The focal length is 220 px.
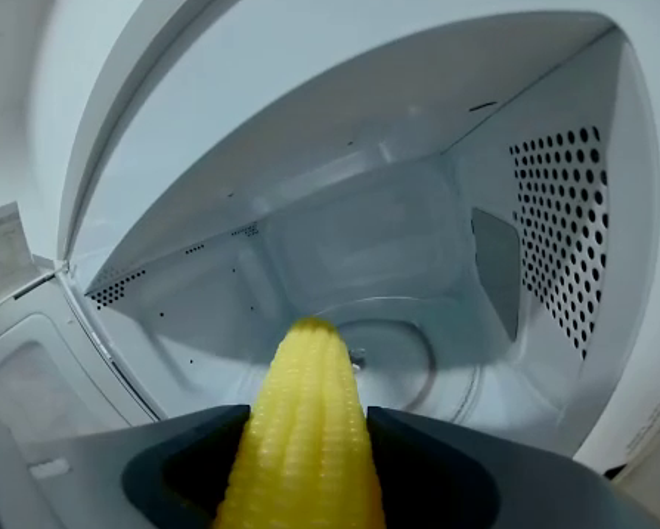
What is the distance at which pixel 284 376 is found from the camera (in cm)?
8.9

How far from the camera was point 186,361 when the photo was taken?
0.685 feet

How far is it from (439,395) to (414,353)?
0.183ft

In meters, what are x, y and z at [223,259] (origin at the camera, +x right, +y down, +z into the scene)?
(-0.150, -0.010, 0.297)

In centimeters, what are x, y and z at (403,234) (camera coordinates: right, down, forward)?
(9.7, -4.1, 29.3)

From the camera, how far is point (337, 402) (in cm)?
8.2

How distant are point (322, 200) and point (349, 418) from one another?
0.924 ft

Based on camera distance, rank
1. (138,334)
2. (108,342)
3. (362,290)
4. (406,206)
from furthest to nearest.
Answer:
1. (362,290)
2. (406,206)
3. (138,334)
4. (108,342)

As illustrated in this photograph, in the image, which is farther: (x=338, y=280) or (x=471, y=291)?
(x=338, y=280)

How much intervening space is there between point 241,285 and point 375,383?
0.24m

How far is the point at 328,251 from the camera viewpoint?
1.101ft

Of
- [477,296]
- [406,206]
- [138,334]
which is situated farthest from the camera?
[406,206]

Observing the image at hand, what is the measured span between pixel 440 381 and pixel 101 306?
0.30 meters

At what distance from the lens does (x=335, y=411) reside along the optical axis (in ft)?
0.25

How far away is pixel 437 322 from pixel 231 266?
0.28 meters

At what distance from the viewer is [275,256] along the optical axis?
36.5cm

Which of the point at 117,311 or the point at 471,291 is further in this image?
the point at 471,291

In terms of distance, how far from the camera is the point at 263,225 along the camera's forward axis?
0.35 meters

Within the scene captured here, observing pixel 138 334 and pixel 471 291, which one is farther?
pixel 471 291

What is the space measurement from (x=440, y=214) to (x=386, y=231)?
7.3 cm

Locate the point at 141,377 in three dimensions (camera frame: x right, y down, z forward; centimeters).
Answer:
(-17.7, 10.0, 14.8)

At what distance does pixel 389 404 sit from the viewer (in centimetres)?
15.7

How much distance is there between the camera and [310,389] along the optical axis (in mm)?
83
